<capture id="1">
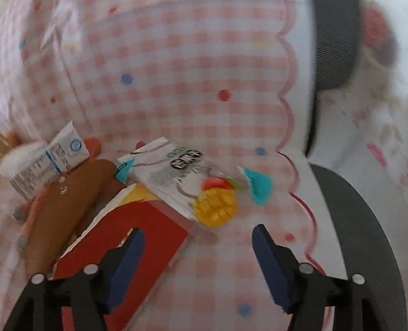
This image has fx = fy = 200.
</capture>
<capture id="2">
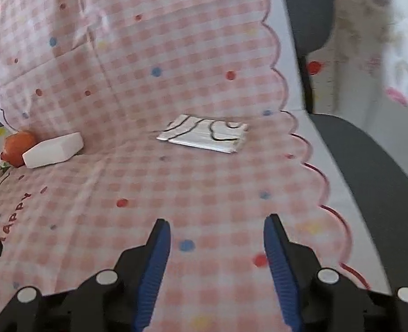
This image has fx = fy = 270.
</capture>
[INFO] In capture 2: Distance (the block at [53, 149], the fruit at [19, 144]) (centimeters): 11.9
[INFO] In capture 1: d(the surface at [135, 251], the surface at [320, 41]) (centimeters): 26.6
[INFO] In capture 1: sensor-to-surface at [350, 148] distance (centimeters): 40.0
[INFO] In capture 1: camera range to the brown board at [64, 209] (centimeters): 13.4
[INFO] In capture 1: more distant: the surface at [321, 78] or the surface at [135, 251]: surface at [321, 78]
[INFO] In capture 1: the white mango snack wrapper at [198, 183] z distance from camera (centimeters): 18.2
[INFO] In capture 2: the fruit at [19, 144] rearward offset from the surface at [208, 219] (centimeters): 17.5
